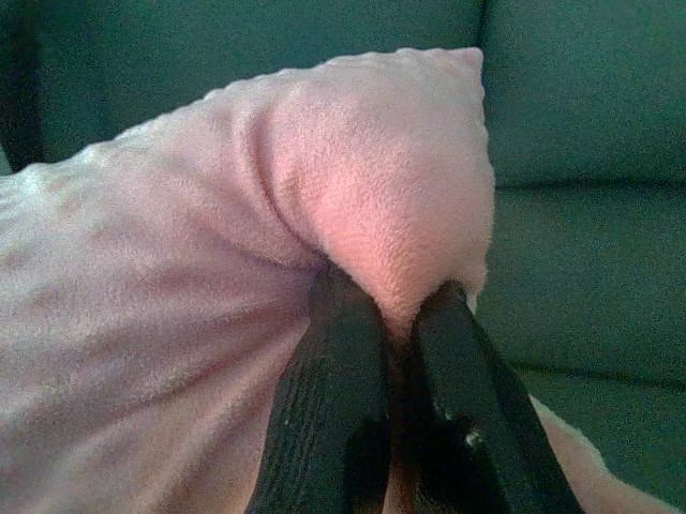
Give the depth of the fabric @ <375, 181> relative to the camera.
Around 3.2 inches.

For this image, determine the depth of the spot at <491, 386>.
Around 2.4 inches.

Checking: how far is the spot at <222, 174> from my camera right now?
Around 4.1 inches.

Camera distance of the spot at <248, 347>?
Around 3.8 inches.

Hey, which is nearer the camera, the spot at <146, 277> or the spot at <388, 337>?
The spot at <388, 337>.

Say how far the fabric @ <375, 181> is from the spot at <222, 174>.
Around 1.7 inches.

